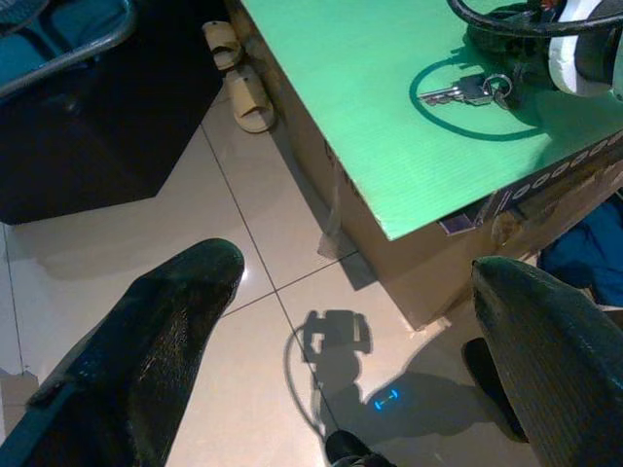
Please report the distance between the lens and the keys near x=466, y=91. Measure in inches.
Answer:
11 in
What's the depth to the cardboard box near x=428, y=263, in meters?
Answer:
0.52 m
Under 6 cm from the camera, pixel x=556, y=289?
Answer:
Nope
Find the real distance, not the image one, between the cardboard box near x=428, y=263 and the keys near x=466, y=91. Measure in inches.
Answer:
11 in
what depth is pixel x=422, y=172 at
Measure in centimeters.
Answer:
27 cm
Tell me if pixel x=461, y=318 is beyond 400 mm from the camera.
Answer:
Yep
